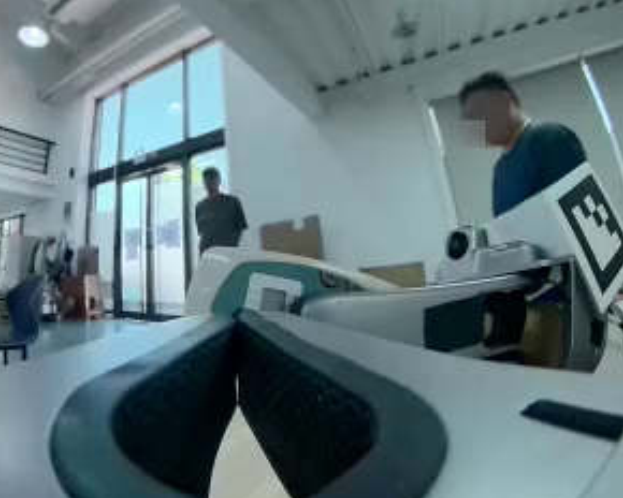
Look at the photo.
1. How far from the surface at (x=93, y=256) is the surface at (x=439, y=172)? Reply in plain English.
~509 centimeters
2. How much extra depth does the surface at (x=93, y=256) have over the surface at (x=480, y=209)? Reply in plain English.
My estimate is 148 centimeters.
3. The surface at (x=460, y=187) is how far from the camera? Reply in plain English.
Approximately 320 centimeters.
